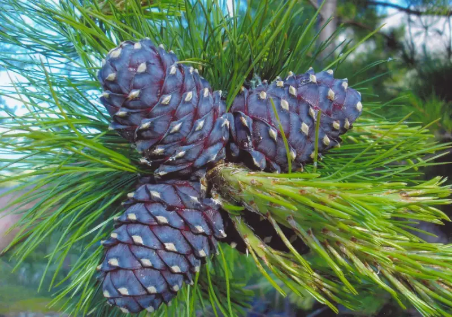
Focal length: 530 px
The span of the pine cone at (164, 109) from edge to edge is 4.4 cm.
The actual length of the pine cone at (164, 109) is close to 7.0 cm.
